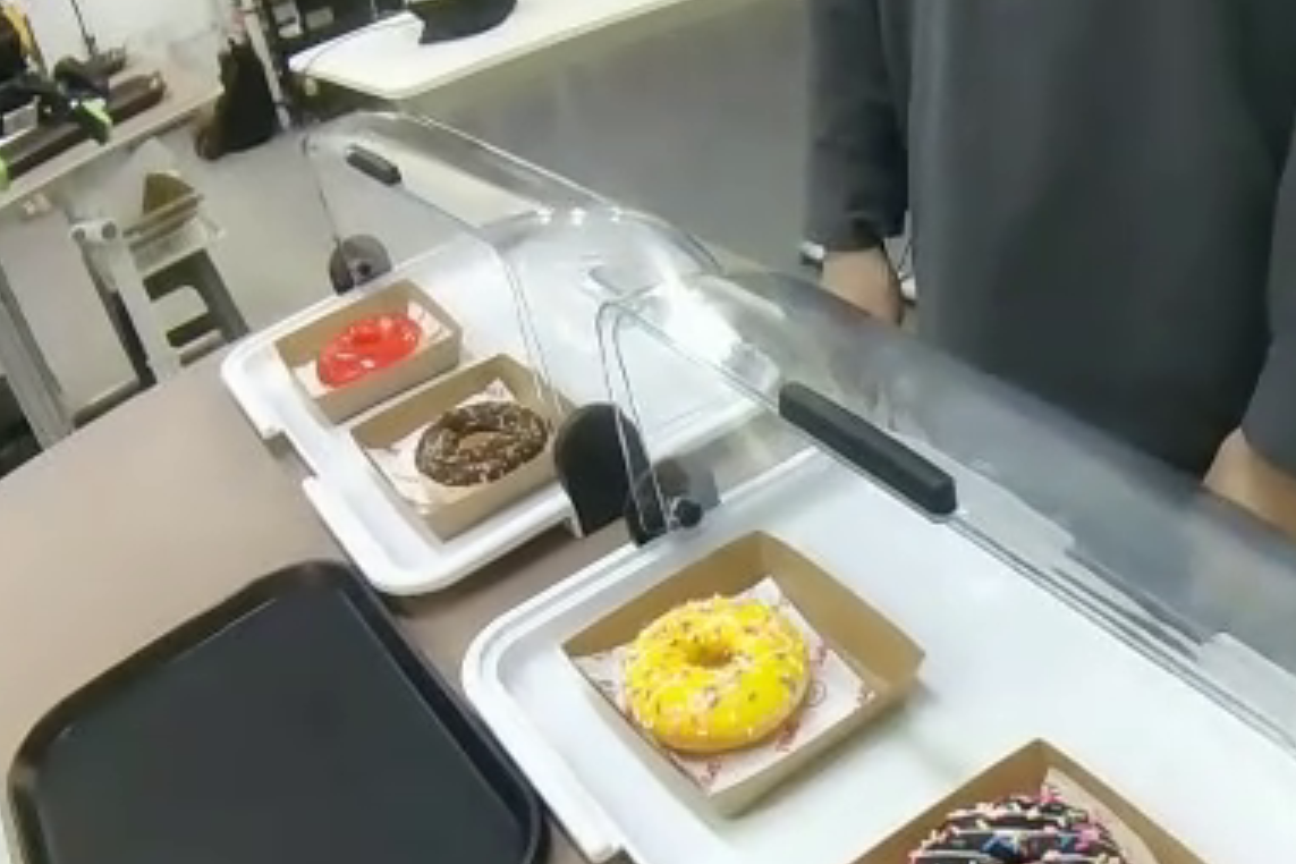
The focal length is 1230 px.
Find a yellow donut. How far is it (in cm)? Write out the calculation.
Pixel: (722, 661)
Edges: (627, 676), (807, 676)
Size in pixels = 807 - 627 = 180 px
Real size ≈ 8.7 cm
Depth = focal length × real size / size in pixels = 1230 × 8.7 / 180 = 59.5 cm
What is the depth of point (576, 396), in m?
0.771
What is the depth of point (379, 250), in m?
1.002
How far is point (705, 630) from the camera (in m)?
0.607
